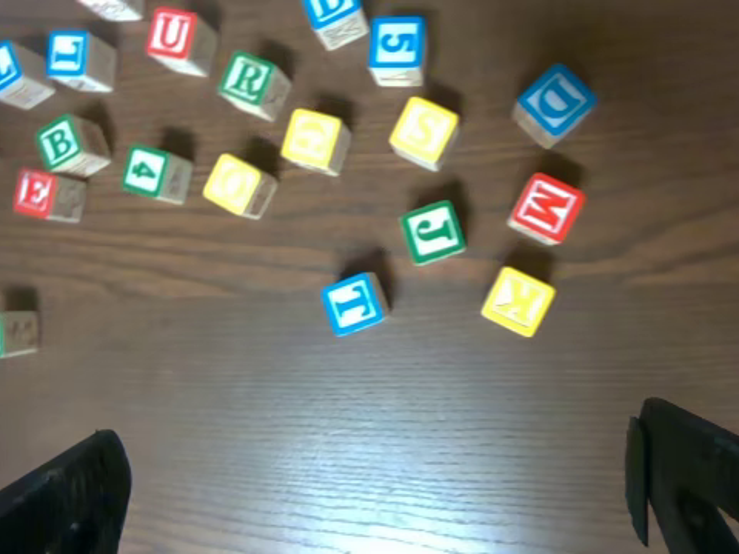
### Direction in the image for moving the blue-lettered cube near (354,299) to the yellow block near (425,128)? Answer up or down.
up

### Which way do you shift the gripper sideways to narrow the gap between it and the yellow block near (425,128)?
right

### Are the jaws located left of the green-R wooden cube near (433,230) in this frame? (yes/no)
yes

